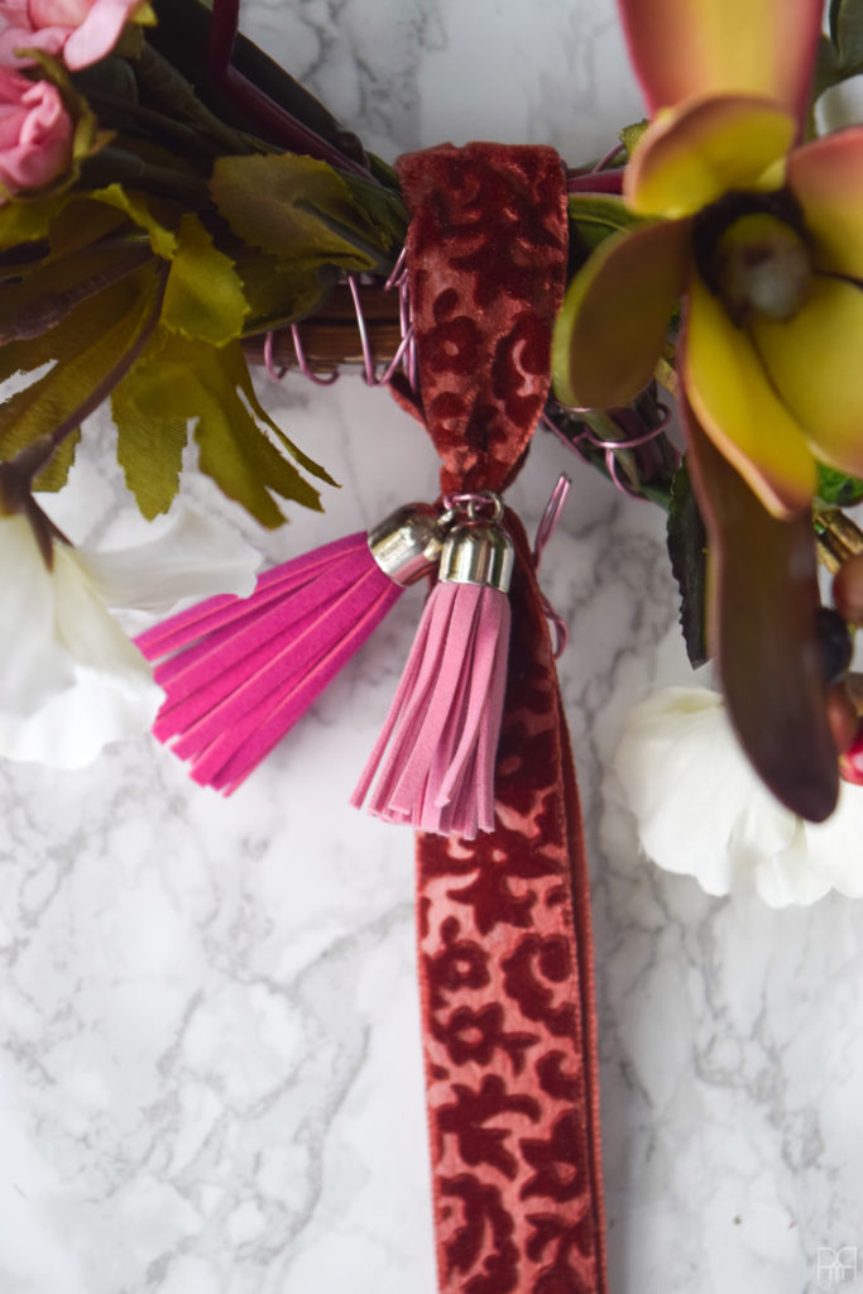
the silver tassel cap @ (408, 542) aperture needed: 0.4 inches
the olive green leaf @ (214, 423) - width: 1.2 inches
